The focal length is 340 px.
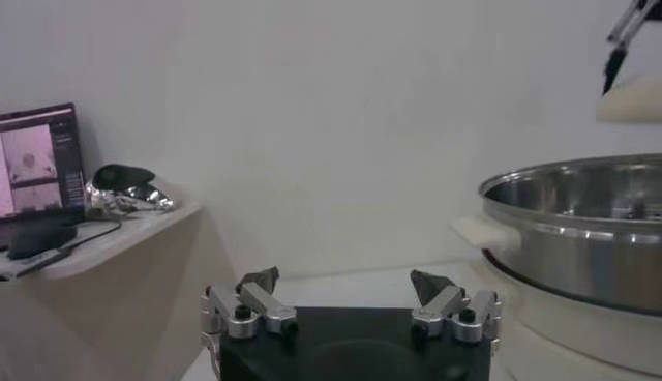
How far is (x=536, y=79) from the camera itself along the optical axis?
0.641 m

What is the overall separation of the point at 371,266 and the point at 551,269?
47.4cm

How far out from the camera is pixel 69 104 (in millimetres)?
733

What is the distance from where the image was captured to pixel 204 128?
2.420ft

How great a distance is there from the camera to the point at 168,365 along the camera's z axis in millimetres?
874

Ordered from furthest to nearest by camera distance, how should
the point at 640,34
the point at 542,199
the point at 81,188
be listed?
the point at 81,188 → the point at 640,34 → the point at 542,199

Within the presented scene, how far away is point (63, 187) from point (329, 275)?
2.051ft

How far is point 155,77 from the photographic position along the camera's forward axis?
0.727 meters

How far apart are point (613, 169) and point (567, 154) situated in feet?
0.648

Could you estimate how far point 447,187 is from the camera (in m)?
0.705

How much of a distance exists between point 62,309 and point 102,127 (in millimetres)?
491

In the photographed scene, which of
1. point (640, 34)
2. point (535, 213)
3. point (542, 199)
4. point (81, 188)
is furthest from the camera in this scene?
point (81, 188)

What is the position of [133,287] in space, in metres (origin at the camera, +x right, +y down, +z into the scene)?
(-0.490, 0.234, 0.833)

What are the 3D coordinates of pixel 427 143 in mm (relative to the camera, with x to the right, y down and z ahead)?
(194, -99, 692)

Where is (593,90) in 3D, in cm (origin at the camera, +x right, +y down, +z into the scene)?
(48.5, -18.9, 62.7)

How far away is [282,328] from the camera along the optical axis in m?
0.154

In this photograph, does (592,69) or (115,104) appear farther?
(115,104)

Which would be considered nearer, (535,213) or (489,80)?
(535,213)

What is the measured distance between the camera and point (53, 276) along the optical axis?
0.444m

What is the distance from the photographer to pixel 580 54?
62.1 centimetres

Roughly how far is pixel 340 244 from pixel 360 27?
0.450m

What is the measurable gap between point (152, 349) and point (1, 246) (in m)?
0.434
